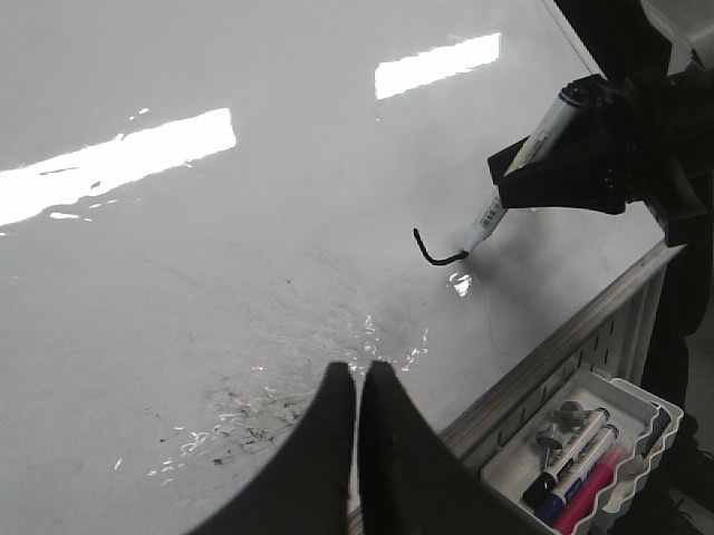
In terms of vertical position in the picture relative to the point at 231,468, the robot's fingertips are further up.
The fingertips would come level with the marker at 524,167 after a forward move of 24 centimeters.
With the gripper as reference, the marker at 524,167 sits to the right.
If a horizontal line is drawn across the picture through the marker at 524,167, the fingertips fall below it.
